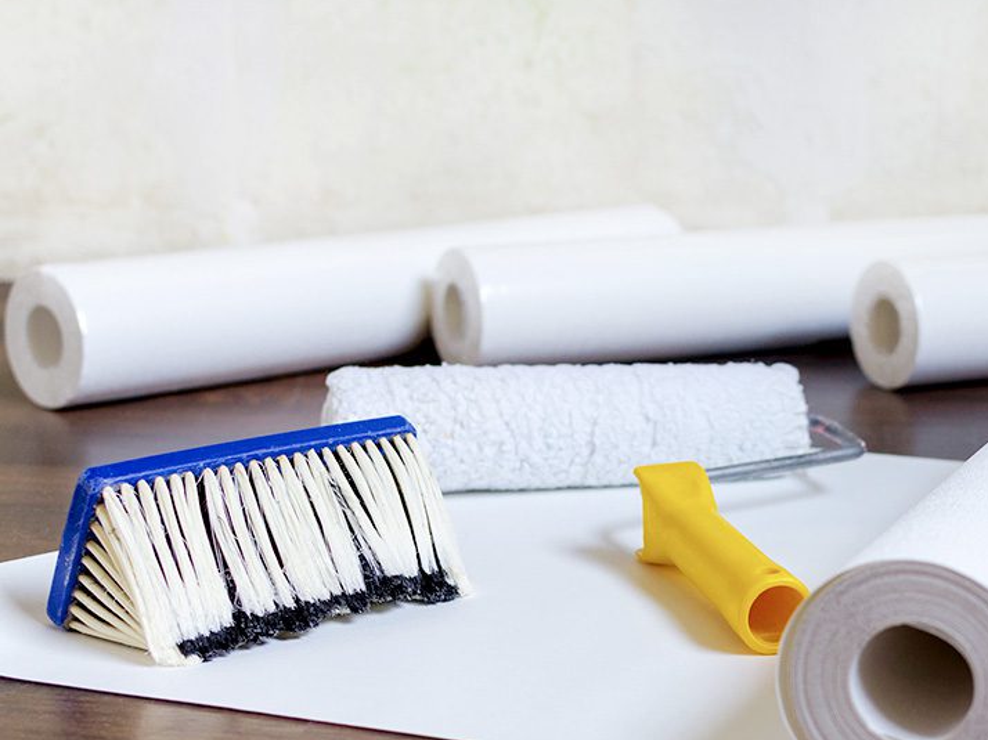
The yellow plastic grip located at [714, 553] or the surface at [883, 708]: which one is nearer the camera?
surface at [883, 708]
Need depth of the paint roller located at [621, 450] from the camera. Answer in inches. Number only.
46.5
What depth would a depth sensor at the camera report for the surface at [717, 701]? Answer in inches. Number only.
36.2
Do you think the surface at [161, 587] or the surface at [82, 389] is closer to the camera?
surface at [161, 587]
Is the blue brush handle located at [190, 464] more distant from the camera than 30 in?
yes
